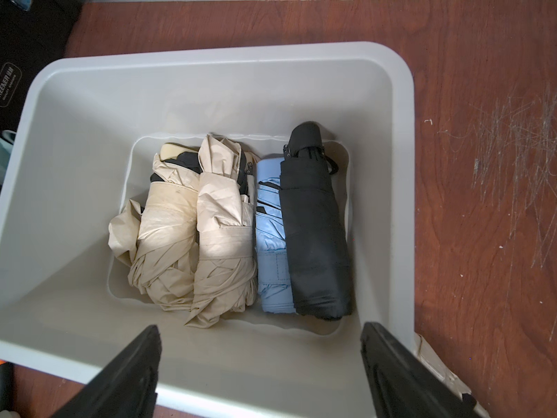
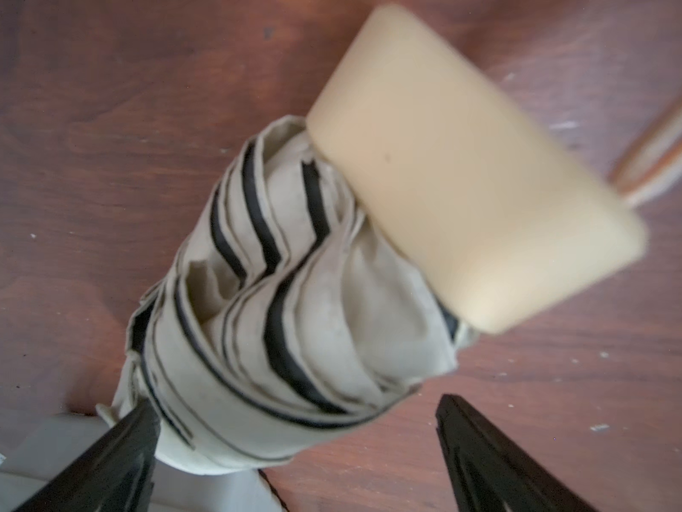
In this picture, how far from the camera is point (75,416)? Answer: Seen from the camera, point (75,416) lies at a depth of 18.9 centimetres.
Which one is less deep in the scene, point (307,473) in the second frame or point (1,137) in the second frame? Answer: Between point (307,473) in the second frame and point (1,137) in the second frame, the lens is nearest to point (1,137) in the second frame.
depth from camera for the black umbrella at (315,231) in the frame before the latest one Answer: The black umbrella at (315,231) in the frame before the latest one sits 19.3 centimetres from the camera.
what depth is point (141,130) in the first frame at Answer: Seen from the camera, point (141,130) in the first frame lies at a depth of 26.4 centimetres.
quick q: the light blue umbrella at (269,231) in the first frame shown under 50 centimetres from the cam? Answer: yep
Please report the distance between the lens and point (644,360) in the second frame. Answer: The depth at point (644,360) in the second frame is 10.8 centimetres.
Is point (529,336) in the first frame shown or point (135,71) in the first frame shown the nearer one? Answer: When point (529,336) in the first frame shown and point (135,71) in the first frame shown are compared by distance to the camera, the closer is point (135,71) in the first frame shown.
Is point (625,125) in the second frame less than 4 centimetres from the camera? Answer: nope
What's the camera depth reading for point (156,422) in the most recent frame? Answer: The distance between the lens and point (156,422) in the most recent frame is 8.4 centimetres.
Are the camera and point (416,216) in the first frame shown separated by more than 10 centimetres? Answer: yep
